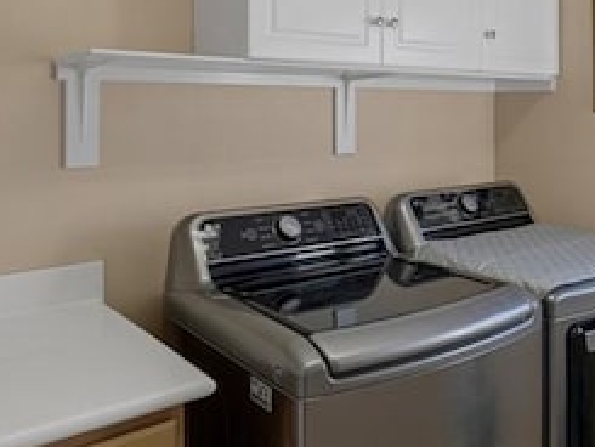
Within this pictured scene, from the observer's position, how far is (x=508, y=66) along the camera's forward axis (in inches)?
84.4

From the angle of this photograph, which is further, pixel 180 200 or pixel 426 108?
pixel 426 108

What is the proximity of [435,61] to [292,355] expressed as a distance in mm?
1079

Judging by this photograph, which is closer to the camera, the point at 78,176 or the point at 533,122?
the point at 78,176

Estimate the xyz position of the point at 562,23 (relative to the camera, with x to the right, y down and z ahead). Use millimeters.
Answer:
(1025, -773, 2329)

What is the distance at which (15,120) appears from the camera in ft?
5.36

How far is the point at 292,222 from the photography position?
189 cm

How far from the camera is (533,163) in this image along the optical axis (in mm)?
2508

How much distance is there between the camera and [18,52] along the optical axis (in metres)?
1.62

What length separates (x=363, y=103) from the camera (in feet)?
7.40

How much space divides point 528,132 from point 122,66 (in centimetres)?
162

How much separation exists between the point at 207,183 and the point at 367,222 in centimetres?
51

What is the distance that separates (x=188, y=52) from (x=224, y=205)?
474 mm

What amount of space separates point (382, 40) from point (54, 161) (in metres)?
0.95

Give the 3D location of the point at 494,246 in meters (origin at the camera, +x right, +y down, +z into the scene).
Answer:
(0.63, 0.06, 2.06)

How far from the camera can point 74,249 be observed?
176 cm

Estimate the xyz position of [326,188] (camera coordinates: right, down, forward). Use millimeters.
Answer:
(106, -131, 2202)

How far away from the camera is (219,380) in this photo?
155 cm

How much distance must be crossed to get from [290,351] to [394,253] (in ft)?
2.64

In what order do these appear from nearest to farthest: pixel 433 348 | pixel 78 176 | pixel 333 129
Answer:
pixel 433 348, pixel 78 176, pixel 333 129

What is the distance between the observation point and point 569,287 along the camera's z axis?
1.67 meters

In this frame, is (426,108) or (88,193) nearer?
(88,193)

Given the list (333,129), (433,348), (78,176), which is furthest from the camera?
(333,129)
